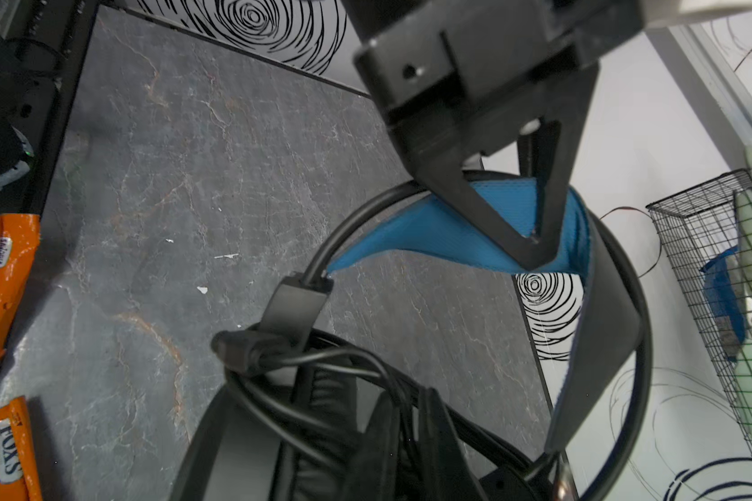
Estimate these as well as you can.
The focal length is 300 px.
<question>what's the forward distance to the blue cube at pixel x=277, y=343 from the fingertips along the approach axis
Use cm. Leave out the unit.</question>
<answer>Blue cube not visible.</answer>
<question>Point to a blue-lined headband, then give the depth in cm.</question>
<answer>x=452, y=238, 14.1 centimetres</answer>
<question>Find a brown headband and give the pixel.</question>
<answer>No brown headband in view.</answer>
